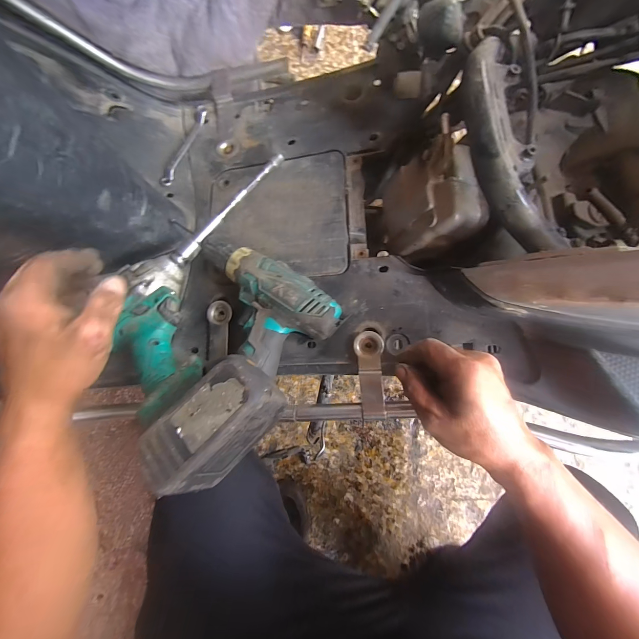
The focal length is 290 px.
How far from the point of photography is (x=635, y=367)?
23.6cm

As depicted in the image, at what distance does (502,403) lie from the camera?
0.228m

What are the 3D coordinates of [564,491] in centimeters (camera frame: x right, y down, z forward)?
(18.1, 12.7, 21.5)

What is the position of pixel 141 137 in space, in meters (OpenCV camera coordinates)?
(-0.257, -0.262, 0.420)

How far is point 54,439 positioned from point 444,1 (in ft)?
1.676

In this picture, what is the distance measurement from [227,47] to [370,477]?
31.15 inches

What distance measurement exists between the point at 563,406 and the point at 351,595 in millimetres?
310

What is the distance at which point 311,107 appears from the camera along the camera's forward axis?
413 mm

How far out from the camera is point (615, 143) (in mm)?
329

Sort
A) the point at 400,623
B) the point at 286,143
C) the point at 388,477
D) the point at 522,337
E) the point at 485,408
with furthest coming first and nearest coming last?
the point at 388,477, the point at 286,143, the point at 400,623, the point at 522,337, the point at 485,408

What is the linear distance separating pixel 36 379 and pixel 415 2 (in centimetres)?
47.2

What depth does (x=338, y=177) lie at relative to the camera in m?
0.384

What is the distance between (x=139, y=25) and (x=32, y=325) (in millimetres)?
426

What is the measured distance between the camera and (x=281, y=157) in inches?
15.53

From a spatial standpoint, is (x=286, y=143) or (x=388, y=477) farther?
(x=388, y=477)

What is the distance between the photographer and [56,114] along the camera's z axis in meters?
0.265

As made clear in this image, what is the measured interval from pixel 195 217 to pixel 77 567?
0.397 meters

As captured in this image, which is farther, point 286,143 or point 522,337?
point 286,143

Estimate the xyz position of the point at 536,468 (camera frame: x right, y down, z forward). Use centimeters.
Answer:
(16.3, 11.2, 21.8)

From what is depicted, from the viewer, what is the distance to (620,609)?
0.632 ft

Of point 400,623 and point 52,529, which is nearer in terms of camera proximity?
point 52,529

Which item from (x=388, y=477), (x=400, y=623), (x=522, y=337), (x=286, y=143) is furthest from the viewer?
(x=388, y=477)

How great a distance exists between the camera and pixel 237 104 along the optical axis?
0.441 m
